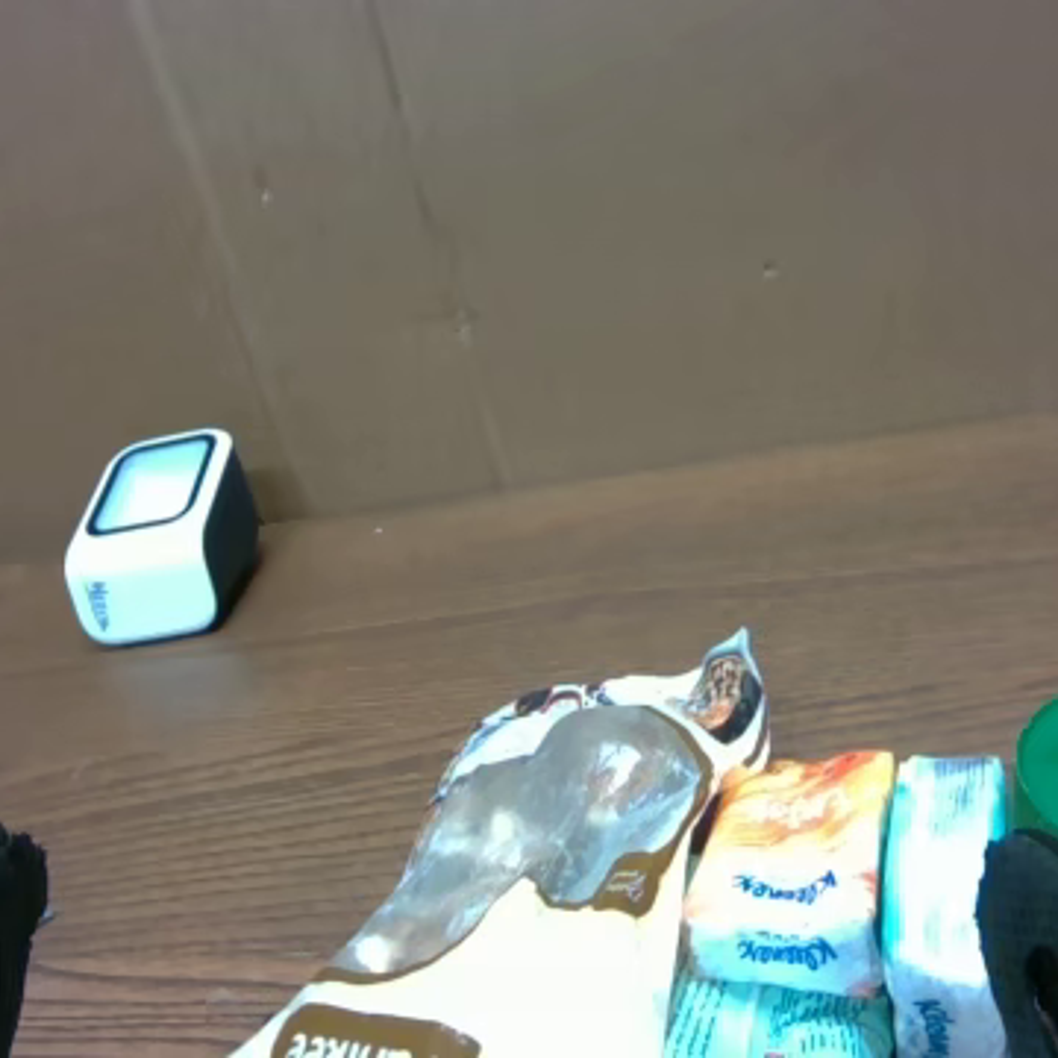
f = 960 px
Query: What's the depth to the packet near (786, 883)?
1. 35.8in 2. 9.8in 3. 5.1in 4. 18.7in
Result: 2.
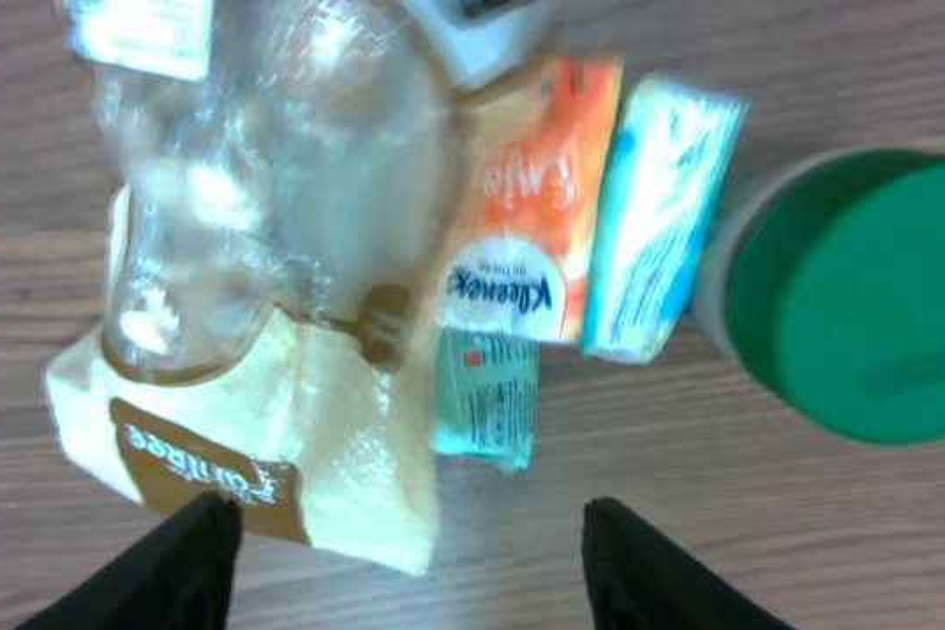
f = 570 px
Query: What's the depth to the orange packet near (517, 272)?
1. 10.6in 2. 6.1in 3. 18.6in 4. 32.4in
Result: 2.
